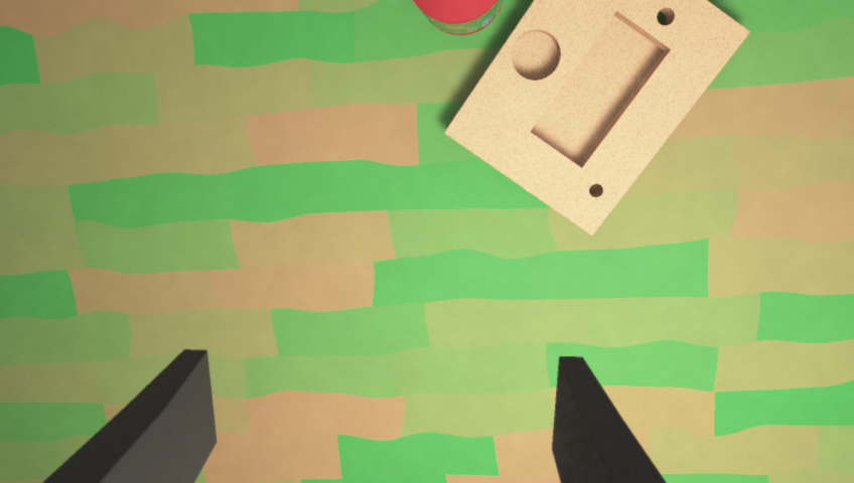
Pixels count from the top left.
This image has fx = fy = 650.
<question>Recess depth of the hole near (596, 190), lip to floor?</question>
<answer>roughly 2 centimetres</answer>
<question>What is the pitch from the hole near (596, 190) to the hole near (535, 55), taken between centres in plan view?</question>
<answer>roughly 11 centimetres</answer>
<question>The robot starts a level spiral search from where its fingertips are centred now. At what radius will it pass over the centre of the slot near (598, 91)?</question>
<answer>roughly 11 centimetres</answer>
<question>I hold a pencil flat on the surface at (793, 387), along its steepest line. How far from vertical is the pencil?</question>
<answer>roughly 90 degrees</answer>
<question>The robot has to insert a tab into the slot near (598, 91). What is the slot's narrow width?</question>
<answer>roughly 5 centimetres</answer>
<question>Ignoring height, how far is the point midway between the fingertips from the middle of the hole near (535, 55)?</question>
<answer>roughly 10 centimetres</answer>
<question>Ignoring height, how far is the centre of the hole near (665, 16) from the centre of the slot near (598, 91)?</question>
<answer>roughly 7 centimetres</answer>
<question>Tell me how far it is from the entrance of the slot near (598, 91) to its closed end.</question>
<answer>roughly 2 centimetres</answer>
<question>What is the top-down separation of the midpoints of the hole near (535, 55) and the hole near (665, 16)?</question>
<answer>roughly 9 centimetres</answer>
